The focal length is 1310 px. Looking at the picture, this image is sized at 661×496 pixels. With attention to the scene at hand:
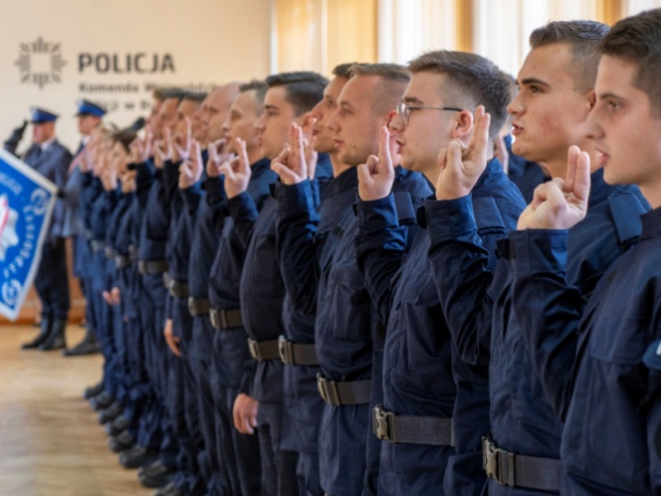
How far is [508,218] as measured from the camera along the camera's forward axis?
2654mm

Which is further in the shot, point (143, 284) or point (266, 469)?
point (143, 284)

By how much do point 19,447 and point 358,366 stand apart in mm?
3982

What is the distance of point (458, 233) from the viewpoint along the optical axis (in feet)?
7.94

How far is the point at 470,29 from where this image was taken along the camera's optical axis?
7.89m

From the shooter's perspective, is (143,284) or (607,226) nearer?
(607,226)

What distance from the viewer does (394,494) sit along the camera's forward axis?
2.68 metres

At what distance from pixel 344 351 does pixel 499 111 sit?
675mm

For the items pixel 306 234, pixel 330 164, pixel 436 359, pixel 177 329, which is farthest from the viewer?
pixel 177 329

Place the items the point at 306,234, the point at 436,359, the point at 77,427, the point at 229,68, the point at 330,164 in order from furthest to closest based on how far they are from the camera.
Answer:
the point at 229,68
the point at 77,427
the point at 330,164
the point at 306,234
the point at 436,359

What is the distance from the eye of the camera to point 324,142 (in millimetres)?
3600

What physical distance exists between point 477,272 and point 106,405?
543 cm

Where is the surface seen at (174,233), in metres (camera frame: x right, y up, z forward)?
(-0.65, 0.06, 5.43)

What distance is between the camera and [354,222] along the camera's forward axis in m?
3.19

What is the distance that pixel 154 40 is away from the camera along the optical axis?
13.9 m

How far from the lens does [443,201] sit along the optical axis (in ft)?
8.00

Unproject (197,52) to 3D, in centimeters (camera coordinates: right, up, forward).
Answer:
(-142, 209, 1400)

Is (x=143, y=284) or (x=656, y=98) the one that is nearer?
(x=656, y=98)

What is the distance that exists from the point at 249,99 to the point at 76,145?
9.12 meters

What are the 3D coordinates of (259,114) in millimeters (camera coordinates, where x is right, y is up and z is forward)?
(-265, 499, 4879)

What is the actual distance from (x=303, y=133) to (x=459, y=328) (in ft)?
4.61

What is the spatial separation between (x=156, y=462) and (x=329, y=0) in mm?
6186

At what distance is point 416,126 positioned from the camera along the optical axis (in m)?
2.83
